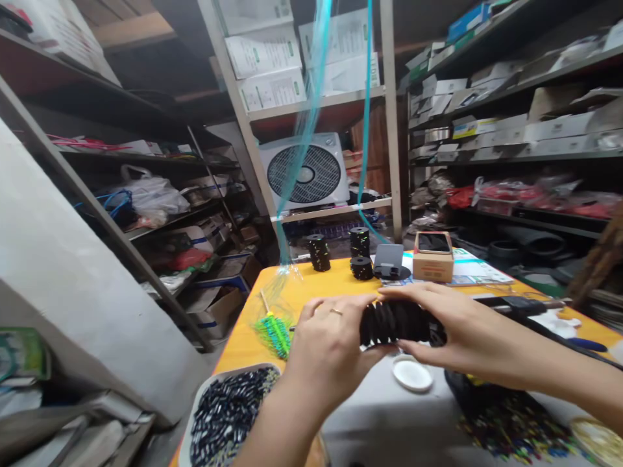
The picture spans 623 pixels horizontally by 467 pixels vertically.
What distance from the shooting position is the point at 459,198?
1.48 meters

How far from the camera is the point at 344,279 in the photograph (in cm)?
61.1

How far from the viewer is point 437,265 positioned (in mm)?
512

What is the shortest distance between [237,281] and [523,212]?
1.71m

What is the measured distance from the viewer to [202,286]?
1337 mm

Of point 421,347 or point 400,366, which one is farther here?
point 400,366

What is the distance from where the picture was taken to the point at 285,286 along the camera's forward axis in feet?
1.99

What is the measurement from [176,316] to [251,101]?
1186 millimetres

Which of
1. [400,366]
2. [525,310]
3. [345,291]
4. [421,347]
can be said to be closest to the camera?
[421,347]

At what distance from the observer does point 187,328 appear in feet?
3.27

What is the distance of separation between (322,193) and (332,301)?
0.62 m

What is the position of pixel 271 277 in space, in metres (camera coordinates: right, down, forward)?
(-0.134, 0.194, 0.674)

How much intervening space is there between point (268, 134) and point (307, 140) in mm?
313

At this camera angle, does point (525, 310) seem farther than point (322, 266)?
No

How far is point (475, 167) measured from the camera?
135.2 centimetres

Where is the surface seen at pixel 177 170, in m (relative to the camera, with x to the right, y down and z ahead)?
(-1.347, -0.841, 1.972)

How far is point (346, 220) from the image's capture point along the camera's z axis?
1.04 meters

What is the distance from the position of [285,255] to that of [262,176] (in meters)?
0.37

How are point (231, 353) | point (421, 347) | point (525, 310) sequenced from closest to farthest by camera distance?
1. point (421, 347)
2. point (525, 310)
3. point (231, 353)

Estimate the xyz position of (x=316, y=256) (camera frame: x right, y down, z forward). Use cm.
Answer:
(1.3, 9.5, 64.9)

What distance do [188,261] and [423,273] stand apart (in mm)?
1147

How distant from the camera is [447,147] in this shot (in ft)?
4.78

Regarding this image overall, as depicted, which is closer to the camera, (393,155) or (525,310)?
(525,310)
